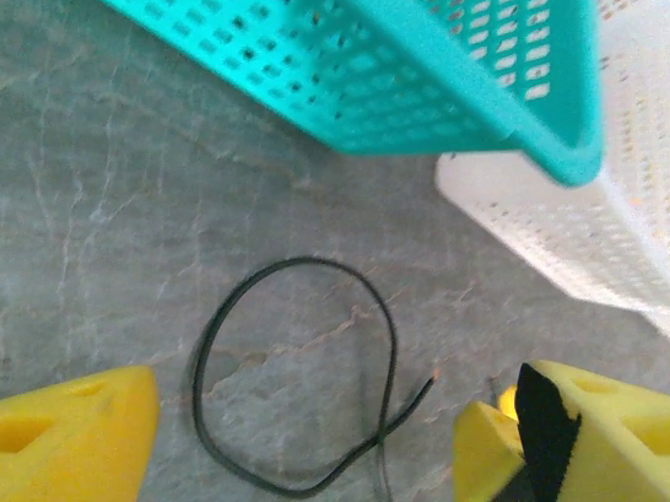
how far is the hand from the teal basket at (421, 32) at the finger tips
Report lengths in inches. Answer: About 3 in straight-line.
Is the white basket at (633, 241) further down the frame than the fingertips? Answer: No.
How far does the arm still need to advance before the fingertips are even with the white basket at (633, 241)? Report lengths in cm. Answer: Close to 12 cm.
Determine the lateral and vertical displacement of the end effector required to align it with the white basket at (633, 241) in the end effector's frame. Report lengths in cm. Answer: Move the gripper 13 cm to the right and 3 cm down.
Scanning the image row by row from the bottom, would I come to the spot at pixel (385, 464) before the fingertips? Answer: Yes.
